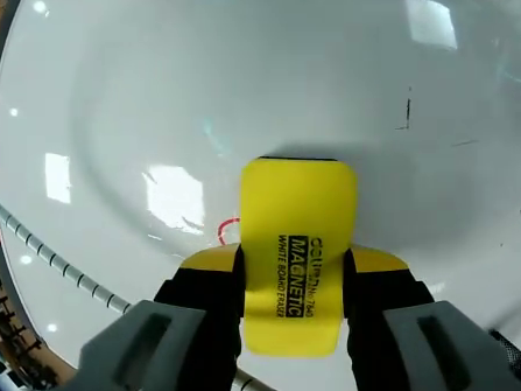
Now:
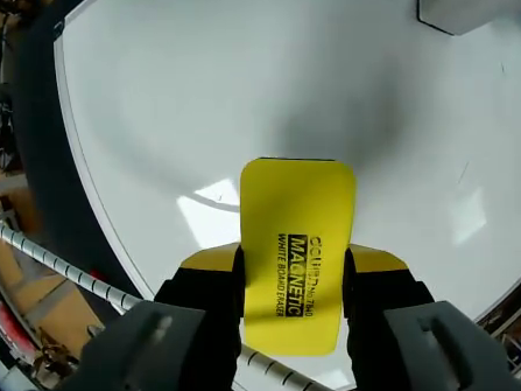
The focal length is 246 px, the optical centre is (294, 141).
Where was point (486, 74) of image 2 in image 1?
[350, 102]
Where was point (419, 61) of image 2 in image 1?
[199, 41]
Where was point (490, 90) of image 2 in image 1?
[344, 134]
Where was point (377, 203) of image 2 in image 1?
[88, 193]
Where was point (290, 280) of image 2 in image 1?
moved
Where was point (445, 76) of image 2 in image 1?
[235, 74]
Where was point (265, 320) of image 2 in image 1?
moved
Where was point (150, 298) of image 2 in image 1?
out of view
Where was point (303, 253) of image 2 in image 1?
moved
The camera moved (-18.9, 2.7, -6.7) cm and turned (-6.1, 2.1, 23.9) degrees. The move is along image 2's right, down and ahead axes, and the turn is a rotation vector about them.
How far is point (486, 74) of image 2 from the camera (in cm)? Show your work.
In image 1: (350, 102)
Lens distortion: too large to triangulate
Estimated depth ~ 19.1 cm
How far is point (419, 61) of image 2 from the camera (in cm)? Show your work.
In image 1: (199, 41)
Lens distortion: too large to triangulate
Estimated depth ~ 18.5 cm
